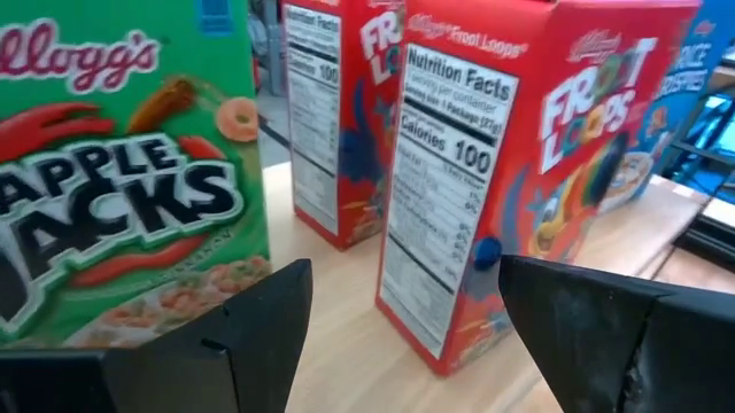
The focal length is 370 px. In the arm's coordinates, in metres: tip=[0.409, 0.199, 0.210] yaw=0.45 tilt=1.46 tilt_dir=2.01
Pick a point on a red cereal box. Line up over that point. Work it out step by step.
Red cereal box: at (342, 33)
Going straight down, the gripper lands at: (384, 391)
Gap right in the picture ≈ -0.027 m
Gap up in the picture ≈ 0.057 m
Picture right, in the arm's axes = (cos(yaw), sin(yaw)) = (cos(0.45), sin(0.45)) = (0.900, 0.435)
Picture up, in the arm's axes = (-sin(yaw), cos(yaw)) = (-0.435, 0.900)
Move = gap right × picture right + gap up × picture up = -0.027 × (0.900, 0.435) + 0.057 × (-0.435, 0.900) = (-0.049, 0.040) m
Goal = tip + move = (0.409, 0.199) + (-0.049, 0.040) = (0.360, 0.239) m
Distance to move = √((-0.049)² + 0.040²) = 0.063 m
Lined up to begin with (within 0.02 m)? 0.063 ≥ 0.02, so no
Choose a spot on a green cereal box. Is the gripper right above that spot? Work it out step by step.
Green cereal box: at (133, 234)
Going straight down, the gripper lands at: (384, 391)
Gap right in the picture ≈ -0.070 m
Gap up in the picture ≈ -0.012 m (measured in the arm's xy plane; from this camera angle, the point appears above the landing spot)
Picture right, in the arm's axes = (cos(yaw), sin(yaw)) = (cos(0.45), sin(0.45)) = (0.900, 0.435)
Picture up, in the arm's axes = (-sin(yaw), cos(yaw)) = (-0.435, 0.900)
Move = gap right × picture right + gap up × picture up = -0.070 × (0.900, 0.435) + (-0.012) × (-0.435, 0.900) = (-0.058, -0.041) m
Goal = tip + move = (0.409, 0.199) + (-0.058, -0.041) = (0.351, 0.158) m
Distance to move = √((-0.058)² + (-0.041)²) = 0.071 m
Lined up (within 0.02 m)? 0.071 ≥ 0.02, so no
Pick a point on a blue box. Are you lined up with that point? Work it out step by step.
Blue box: at (710, 33)
Going straight down, the gripper lands at: (384, 391)
Gap right in the picture ≈ 0.150 m
Gap up in the picture ≈ 0.113 m
Picture right, in the arm's axes = (cos(yaw), sin(yaw)) = (cos(0.45), sin(0.45)) = (0.900, 0.435)
Picture up, in the arm's axes = (-sin(yaw), cos(yaw)) = (-0.435, 0.900)
Move = gap right × picture right + gap up × picture up = 0.150 × (0.900, 0.435) + 0.113 × (-0.435, 0.900) = (0.086, 0.167) m
Goal = tip + move = (0.409, 0.199) + (0.086, 0.167) = (0.495, 0.366) m
Distance to move = √(0.086² + 0.167²) = 0.188 m
Lined up (within 0.02 m)? 0.188 ≥ 0.02, so no
